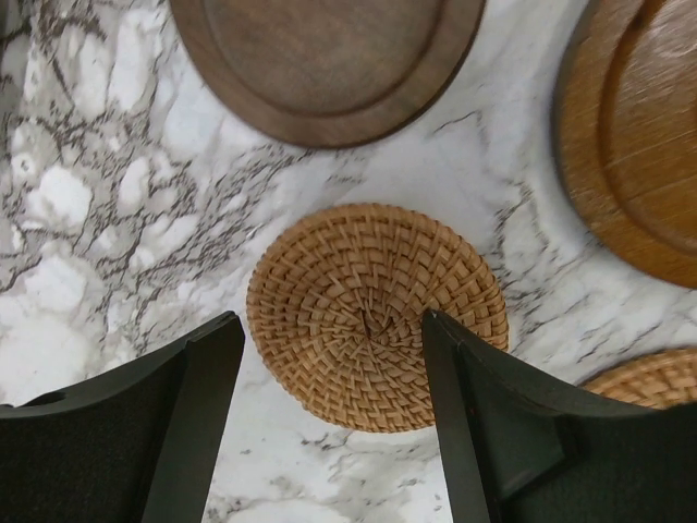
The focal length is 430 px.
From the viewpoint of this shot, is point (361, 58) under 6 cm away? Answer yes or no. no
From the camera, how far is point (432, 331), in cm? 13.4 cm
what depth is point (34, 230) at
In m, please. 0.173 m
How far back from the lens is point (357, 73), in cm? 12.1 cm
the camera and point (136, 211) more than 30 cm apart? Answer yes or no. no
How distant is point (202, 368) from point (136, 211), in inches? 3.3 in
